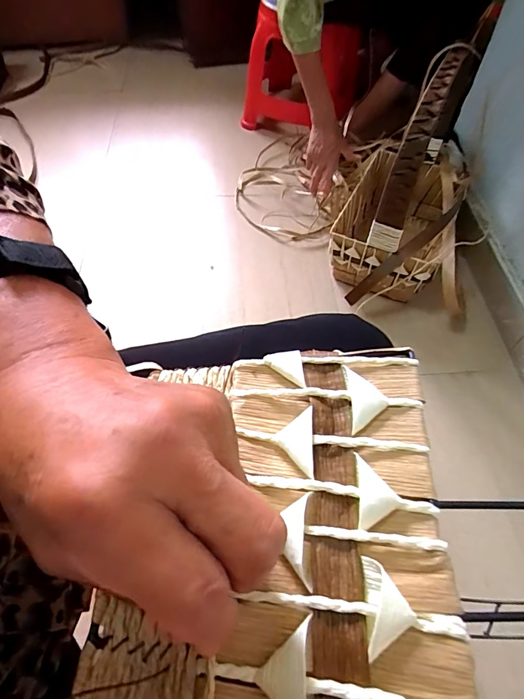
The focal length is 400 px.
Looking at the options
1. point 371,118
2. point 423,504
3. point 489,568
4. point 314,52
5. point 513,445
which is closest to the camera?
point 423,504

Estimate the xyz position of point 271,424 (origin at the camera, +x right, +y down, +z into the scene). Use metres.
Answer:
(0.005, 0.039, 0.208)

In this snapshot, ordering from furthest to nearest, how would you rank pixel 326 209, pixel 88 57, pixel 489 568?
1. pixel 88 57
2. pixel 326 209
3. pixel 489 568

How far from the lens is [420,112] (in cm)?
64.1

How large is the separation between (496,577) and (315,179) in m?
0.942

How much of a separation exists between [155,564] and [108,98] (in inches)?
73.56

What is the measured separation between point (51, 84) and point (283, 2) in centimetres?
118.5

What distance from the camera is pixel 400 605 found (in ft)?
0.493

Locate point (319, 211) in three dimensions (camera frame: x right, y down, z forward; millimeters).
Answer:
(158, -377, 1097)

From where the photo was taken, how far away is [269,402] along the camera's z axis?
0.213 metres

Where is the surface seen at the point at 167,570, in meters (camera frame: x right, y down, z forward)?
(-0.026, 0.061, 0.111)

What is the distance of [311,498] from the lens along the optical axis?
0.179m

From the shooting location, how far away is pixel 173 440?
0.397ft

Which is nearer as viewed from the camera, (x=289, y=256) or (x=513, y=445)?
(x=513, y=445)

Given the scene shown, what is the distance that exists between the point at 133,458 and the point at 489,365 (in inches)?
34.47

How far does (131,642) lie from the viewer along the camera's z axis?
159 mm

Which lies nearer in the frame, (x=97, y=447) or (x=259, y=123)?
(x=97, y=447)

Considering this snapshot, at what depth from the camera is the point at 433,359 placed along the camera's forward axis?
2.783 ft

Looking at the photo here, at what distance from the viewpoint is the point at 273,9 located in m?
1.022

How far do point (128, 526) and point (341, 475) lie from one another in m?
0.108

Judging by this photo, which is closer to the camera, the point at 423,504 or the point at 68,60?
the point at 423,504

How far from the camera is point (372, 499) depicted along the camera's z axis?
0.173m
